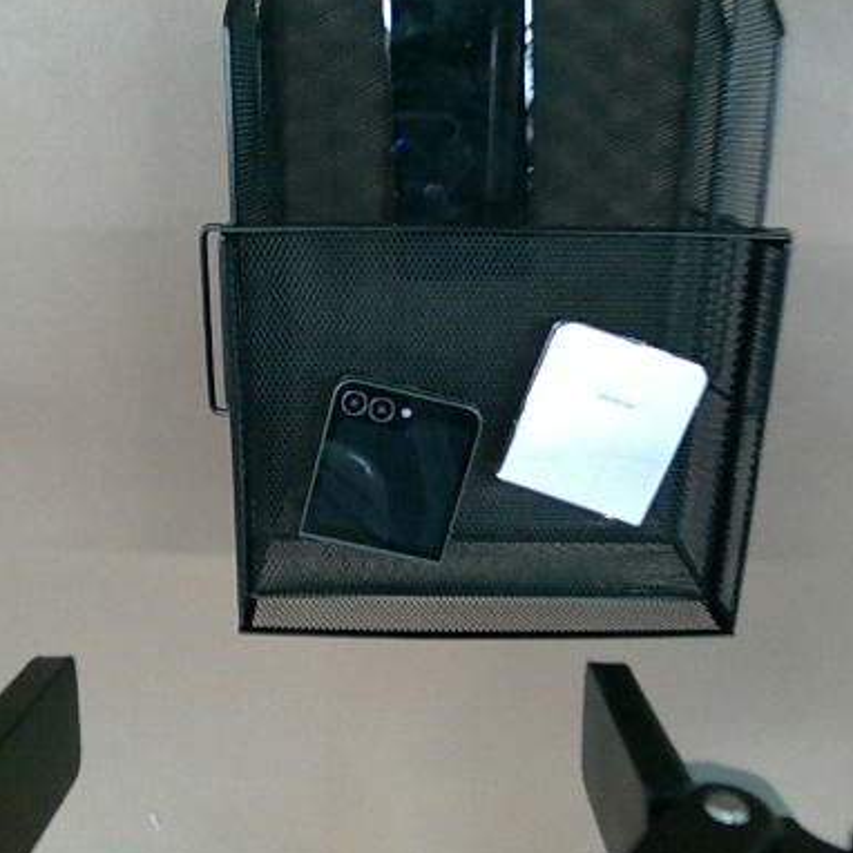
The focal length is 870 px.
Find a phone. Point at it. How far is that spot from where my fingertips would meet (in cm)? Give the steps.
Where the fingertips would meet: pixel (339, 684), depth: about 16.4 cm
Phone: pixel (398, 445), depth: about 40.7 cm
Forward = object depth - fingertip depth = 40.7 - 16.4 = 24.3 cm
Right of the fingertips: about 1.2 cm
Down from the fingertips: about -2.4 cm
Total distance = sqrt(forward^2 + right^2 + down^2) = sqrt(24.3^2 + 1.2^2 + (-2.4)^2) = 24.4 cm
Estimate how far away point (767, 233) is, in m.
0.378
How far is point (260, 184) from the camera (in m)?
0.455
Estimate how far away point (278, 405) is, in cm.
44.5
